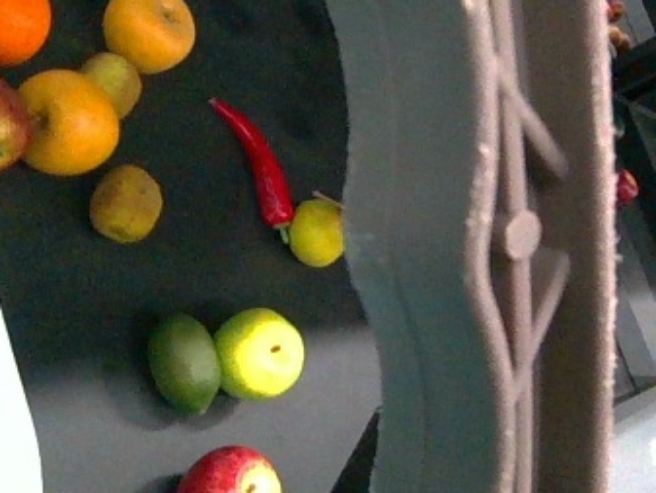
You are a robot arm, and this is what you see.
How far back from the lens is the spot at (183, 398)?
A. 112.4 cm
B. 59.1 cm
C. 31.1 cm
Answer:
B.
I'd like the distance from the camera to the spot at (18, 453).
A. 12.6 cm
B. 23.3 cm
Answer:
B.
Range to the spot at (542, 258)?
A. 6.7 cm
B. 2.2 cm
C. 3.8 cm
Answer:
A.
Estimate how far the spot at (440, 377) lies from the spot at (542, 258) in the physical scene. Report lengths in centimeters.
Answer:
1.4 cm.
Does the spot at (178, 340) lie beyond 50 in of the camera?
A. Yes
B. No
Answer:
B.
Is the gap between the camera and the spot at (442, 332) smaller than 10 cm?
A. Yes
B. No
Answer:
A.
